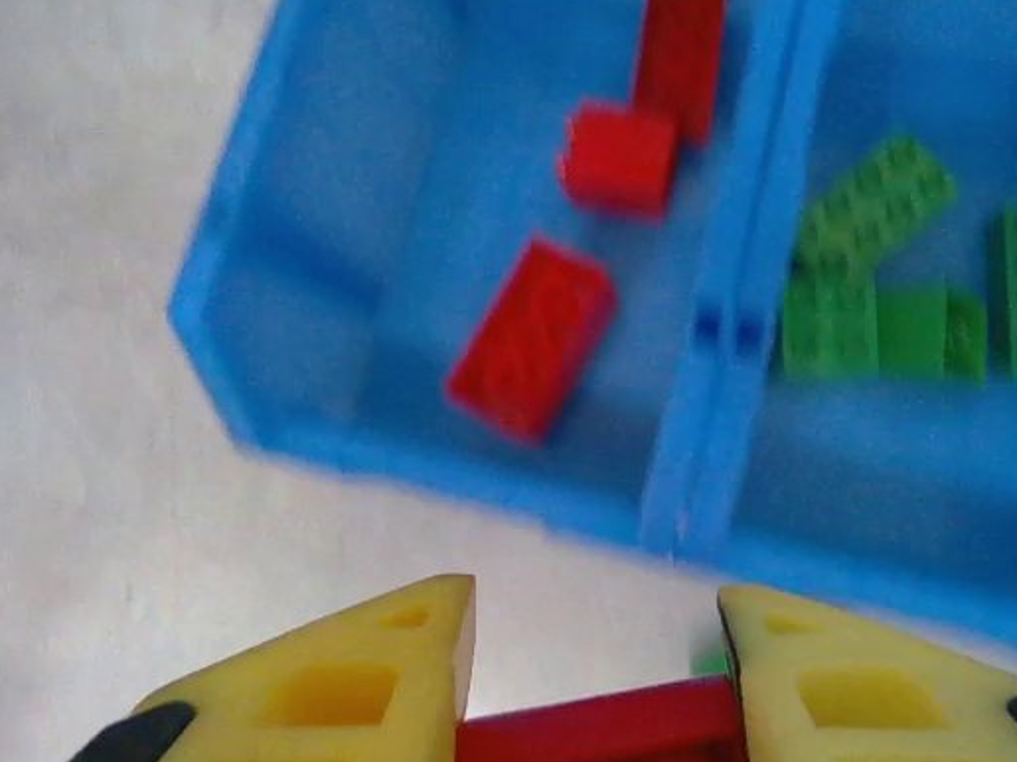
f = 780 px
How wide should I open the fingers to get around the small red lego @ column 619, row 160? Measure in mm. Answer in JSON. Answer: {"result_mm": 41}
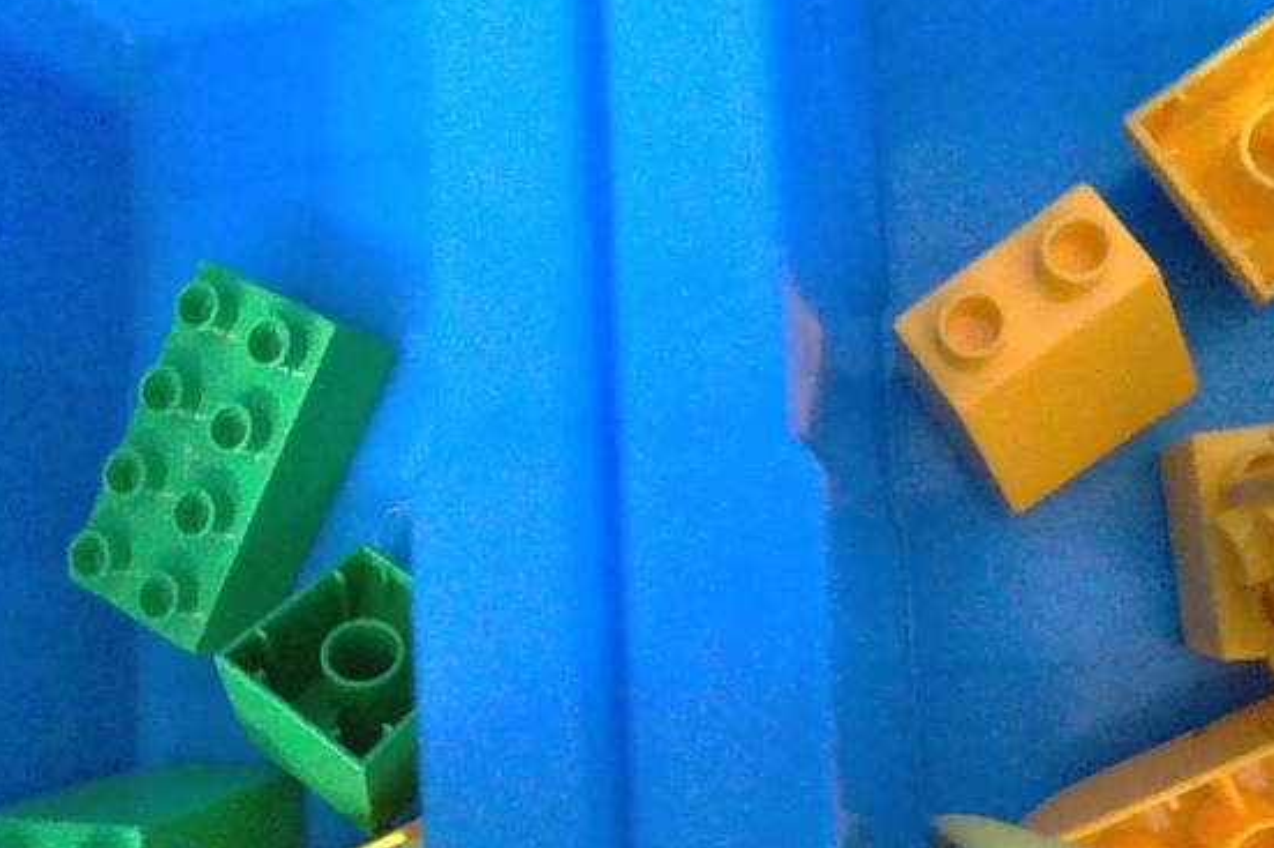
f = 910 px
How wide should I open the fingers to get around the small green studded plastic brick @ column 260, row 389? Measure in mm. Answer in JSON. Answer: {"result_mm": 36}
